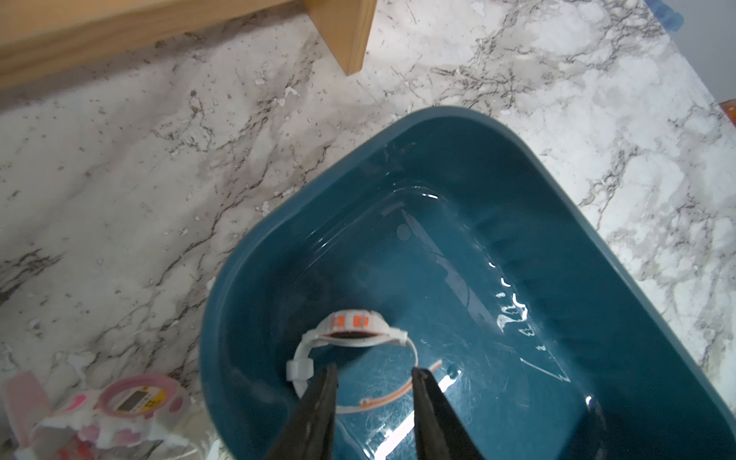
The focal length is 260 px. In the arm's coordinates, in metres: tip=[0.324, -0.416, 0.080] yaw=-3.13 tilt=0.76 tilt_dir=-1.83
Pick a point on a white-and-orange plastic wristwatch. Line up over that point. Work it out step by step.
White-and-orange plastic wristwatch: pixel (355, 330)
Going straight down, the gripper lands at: (348, 354)
Gap right in the picture ≈ -0.001 m
Gap up in the picture ≈ 0.014 m
Picture right, in the arm's axes = (cos(yaw), sin(yaw)) = (cos(-3.13), sin(-3.13)) = (-1.000, -0.012)
Picture up, in the arm's axes = (-sin(yaw), cos(yaw)) = (0.012, -1.000)
Move = gap right × picture right + gap up × picture up = -0.001 × (-1.000, -0.012) + 0.014 × (0.012, -1.000) = (0.001, -0.014) m
Goal = tip + move = (0.324, -0.416) + (0.001, -0.014) = (0.325, -0.430) m
Length of the move = √(0.001² + (-0.014)²) = 0.014 m
Lined up to begin with (within 0.02 m)? 0.014 < 0.02, so yes
